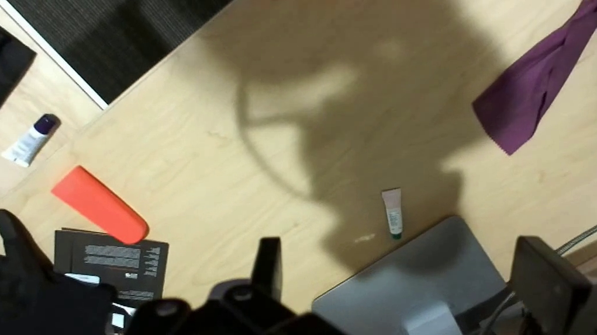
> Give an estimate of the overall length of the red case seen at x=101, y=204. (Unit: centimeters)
around 10.5 centimeters
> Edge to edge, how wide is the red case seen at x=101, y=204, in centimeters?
around 4.3 centimeters
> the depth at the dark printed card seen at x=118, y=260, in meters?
around 0.532 meters
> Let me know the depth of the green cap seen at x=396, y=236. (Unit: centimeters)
around 56.1 centimeters
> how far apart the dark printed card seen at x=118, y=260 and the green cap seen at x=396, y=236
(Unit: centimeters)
around 35.3 centimeters
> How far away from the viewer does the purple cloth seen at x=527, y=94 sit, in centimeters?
around 47.6 centimeters
